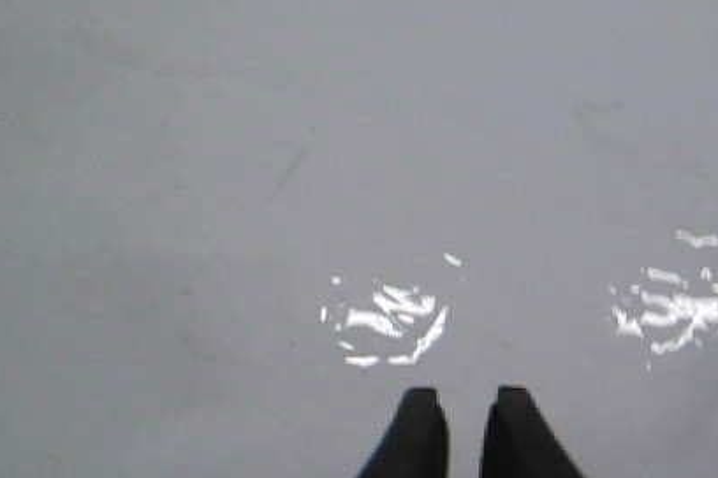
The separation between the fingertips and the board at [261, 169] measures five inches.
